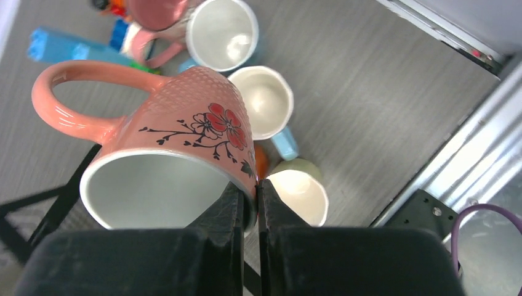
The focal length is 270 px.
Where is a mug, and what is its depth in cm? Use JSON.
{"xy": [263, 87], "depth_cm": 29.1}
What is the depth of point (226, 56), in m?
0.385
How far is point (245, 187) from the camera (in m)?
0.113
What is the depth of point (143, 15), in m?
0.302
